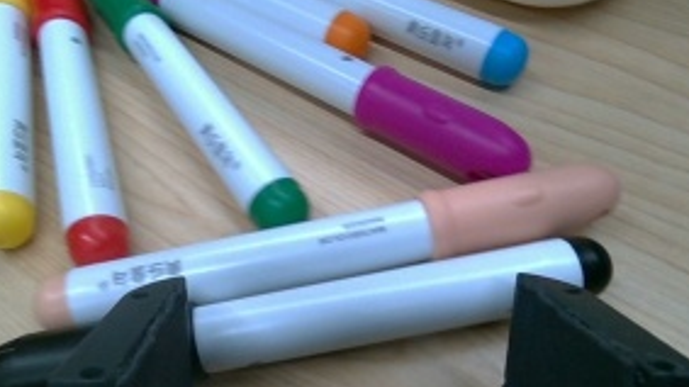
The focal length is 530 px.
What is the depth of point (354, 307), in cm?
10.9
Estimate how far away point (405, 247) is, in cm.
11.7
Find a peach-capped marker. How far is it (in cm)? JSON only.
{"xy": [490, 215], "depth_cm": 11.8}
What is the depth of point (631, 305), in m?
0.121
